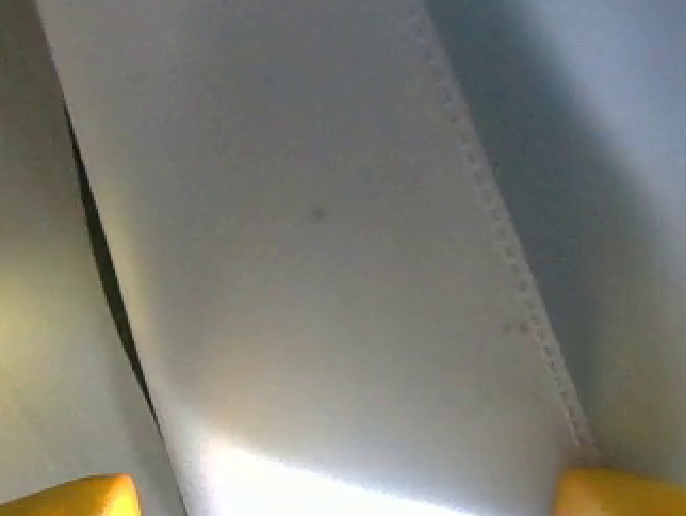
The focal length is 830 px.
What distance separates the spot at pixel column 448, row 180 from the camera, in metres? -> 0.084 metres
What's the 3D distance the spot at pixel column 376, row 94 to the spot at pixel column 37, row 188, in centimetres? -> 5.6 centimetres
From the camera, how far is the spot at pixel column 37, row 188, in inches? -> 4.5 inches
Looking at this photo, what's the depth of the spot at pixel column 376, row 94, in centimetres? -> 8.2 centimetres
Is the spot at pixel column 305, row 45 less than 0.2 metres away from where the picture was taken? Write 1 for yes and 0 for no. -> 1
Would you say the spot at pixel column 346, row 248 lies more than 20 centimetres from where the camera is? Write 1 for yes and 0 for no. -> 0
